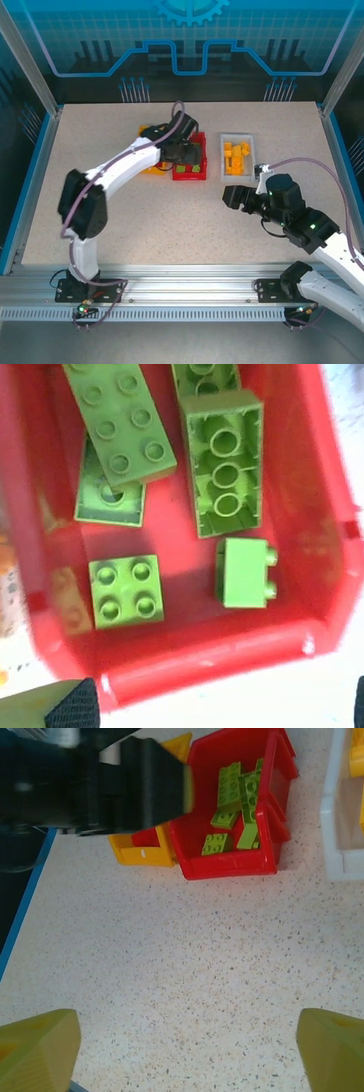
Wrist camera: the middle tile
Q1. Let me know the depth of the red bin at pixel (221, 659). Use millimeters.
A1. 186 millimeters.

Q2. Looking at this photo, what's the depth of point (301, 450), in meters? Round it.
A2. 0.17 meters.

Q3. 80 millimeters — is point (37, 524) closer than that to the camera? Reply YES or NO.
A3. NO.

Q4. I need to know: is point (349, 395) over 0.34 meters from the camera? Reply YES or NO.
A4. NO.

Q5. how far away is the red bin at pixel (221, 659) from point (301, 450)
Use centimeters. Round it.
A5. 9 centimeters.

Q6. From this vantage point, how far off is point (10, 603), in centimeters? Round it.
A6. 22 centimeters.

